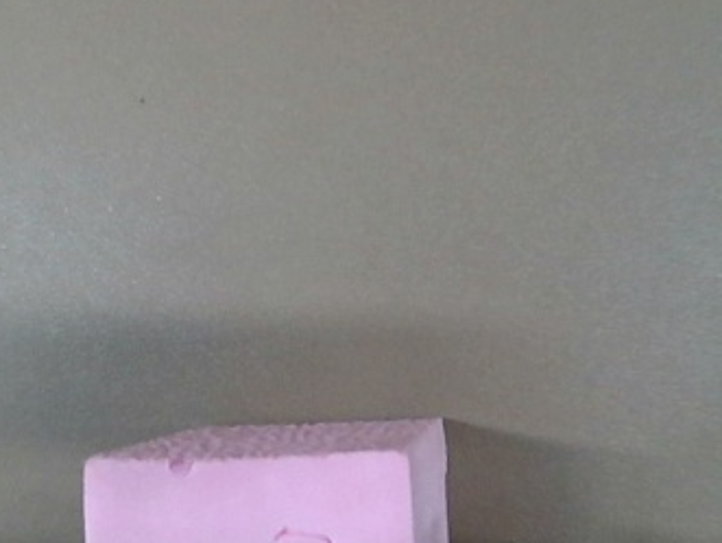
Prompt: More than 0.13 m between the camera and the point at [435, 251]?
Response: Yes.

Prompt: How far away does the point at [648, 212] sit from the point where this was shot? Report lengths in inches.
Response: Its depth is about 7.4 in.

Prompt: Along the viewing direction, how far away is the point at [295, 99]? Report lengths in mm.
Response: I'd estimate 204 mm.

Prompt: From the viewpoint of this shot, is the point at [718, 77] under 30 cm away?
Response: Yes.

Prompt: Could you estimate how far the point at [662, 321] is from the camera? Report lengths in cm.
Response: Roughly 18.6 cm from the viewpoint.

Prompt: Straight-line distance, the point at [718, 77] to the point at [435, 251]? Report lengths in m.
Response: Approximately 0.071 m.

